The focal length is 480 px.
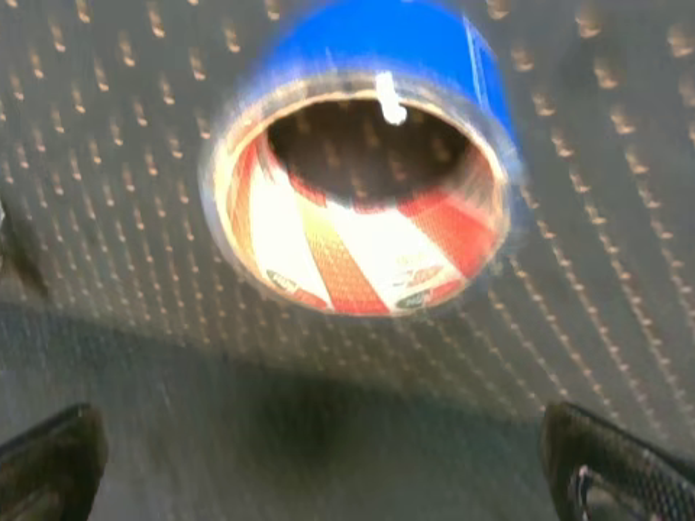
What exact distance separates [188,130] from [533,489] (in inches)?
11.27

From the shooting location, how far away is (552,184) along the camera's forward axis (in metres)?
0.17

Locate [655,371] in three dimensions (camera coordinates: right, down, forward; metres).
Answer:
(0.151, 0.055, 0.240)

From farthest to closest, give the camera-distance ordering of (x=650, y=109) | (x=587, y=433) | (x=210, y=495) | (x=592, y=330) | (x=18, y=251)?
(x=210, y=495), (x=18, y=251), (x=592, y=330), (x=650, y=109), (x=587, y=433)

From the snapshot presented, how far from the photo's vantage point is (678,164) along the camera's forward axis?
15.3cm

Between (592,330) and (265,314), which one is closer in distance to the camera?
(592,330)

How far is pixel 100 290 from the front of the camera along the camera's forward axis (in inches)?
10.20

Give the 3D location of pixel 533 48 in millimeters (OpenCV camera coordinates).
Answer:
(52, -60, 136)

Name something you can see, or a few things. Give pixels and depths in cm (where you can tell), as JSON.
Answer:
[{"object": "metal peg", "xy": [391, 106]}, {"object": "tape roll", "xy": [361, 159], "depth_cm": 16.8}]

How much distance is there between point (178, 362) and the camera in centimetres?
30.9

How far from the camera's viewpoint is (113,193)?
0.20m

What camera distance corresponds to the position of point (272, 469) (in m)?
0.28

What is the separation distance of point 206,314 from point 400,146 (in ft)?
0.51

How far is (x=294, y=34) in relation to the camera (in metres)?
0.14

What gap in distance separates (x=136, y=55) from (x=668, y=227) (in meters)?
0.19

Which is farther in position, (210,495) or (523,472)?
(523,472)

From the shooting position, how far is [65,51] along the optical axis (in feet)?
0.51

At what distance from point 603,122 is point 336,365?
0.618 ft
